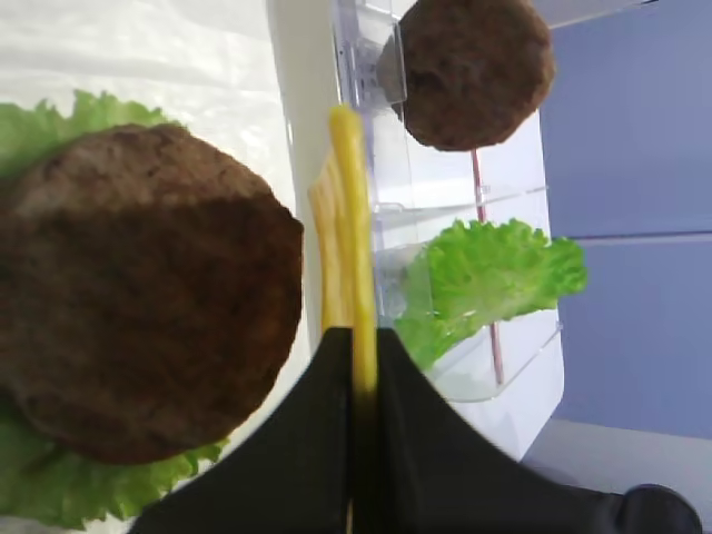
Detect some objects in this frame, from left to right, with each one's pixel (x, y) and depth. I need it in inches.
- green lettuce leaf: [42, 481]; 5.3 in
- brown burger patty: [152, 278]; 5.6 in
- clear plastic tray: [416, 191]; 14.1 in
- green lettuce leaf: [473, 276]; 11.5 in
- brown burger patty: [476, 70]; 11.0 in

